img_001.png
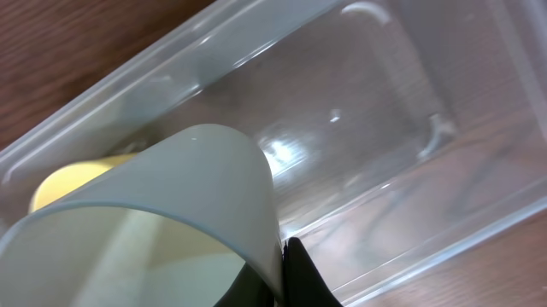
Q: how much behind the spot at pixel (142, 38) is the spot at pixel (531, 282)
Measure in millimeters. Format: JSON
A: {"estimate_mm": 51}
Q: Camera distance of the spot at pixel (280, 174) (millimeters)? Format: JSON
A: {"estimate_mm": 254}
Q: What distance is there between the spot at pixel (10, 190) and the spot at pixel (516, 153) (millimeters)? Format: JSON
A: {"estimate_mm": 470}
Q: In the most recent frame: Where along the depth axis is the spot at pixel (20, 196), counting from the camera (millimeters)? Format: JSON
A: {"estimate_mm": 254}
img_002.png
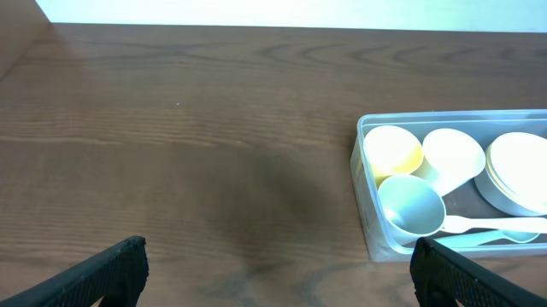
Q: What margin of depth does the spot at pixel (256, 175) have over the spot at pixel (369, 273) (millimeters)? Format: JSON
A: {"estimate_mm": 78}
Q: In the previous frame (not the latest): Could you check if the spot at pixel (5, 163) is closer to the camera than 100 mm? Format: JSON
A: {"estimate": false}
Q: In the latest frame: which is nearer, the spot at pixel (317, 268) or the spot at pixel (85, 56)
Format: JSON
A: {"estimate": "spot at pixel (317, 268)"}
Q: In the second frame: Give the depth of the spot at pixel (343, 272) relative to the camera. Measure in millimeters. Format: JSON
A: {"estimate_mm": 360}
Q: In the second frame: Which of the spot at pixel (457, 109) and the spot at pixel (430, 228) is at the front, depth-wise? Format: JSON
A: {"estimate": "spot at pixel (430, 228)"}
